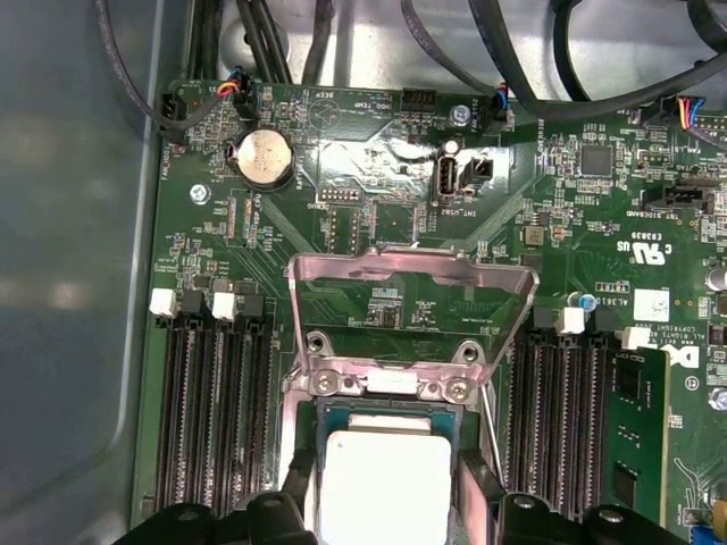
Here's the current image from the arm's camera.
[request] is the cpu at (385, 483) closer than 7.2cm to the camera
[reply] no
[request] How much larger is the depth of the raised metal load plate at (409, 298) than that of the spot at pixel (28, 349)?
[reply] 5.4cm
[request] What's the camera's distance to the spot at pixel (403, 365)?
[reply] 16.0cm
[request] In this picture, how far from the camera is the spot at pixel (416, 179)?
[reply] 16.8cm
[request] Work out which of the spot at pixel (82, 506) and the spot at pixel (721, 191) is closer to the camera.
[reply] the spot at pixel (82, 506)
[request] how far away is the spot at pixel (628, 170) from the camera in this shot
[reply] 16.8cm
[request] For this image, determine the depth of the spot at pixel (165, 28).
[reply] 16.9cm
